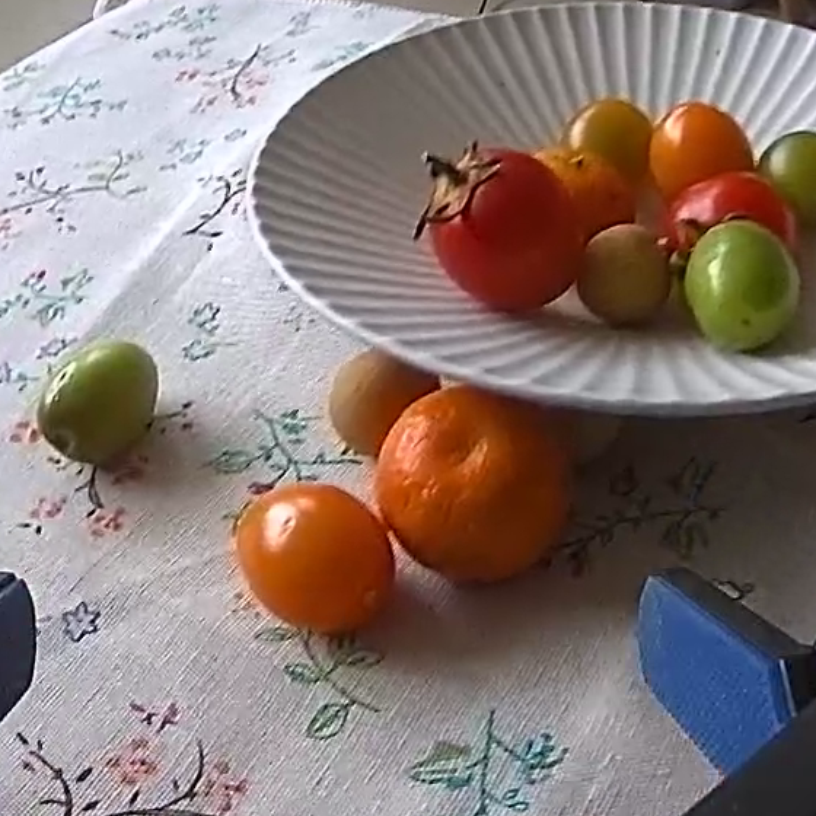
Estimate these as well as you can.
Does the orange tomato seen at (316, 555) measure less than 2 cm from side to side?
=> no
Can the hand, opened 5 cm, get around the green fruit seen at (98, 398)?
=> yes
Which object lies further away from the lens, the green tomato seen at (802, 168) or the orange tomato seen at (316, 555)?
=> the green tomato
Estimate the camera's range to the green fruit seen at (98, 398). (Unit: cm)
=> about 26.0 cm
